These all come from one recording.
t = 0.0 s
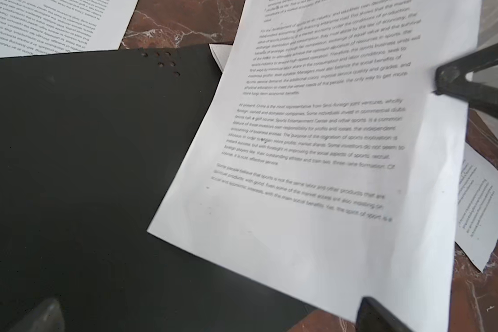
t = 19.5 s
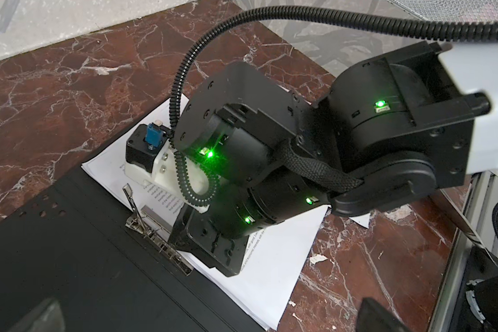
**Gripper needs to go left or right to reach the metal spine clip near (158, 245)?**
Left

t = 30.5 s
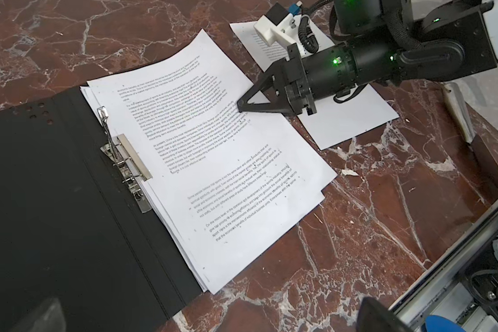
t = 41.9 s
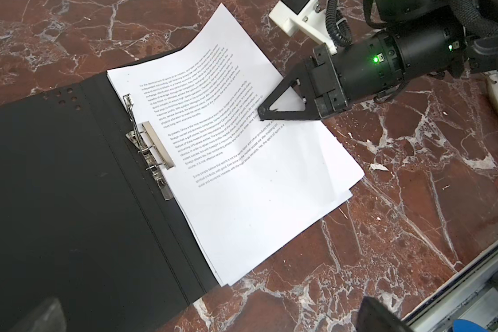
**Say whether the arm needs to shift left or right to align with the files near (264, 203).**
Right

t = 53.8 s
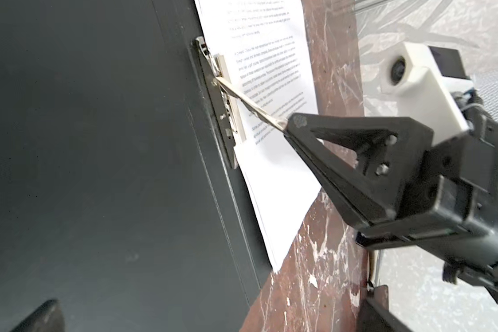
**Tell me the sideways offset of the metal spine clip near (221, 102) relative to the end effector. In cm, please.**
Right: 1.3 cm

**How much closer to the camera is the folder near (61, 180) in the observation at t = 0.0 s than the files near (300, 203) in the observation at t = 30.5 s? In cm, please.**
15.7 cm

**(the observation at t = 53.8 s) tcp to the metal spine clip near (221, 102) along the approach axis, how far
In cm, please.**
Roughly 16.8 cm

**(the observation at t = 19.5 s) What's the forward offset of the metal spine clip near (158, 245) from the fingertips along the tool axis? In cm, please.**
Roughly 21.6 cm

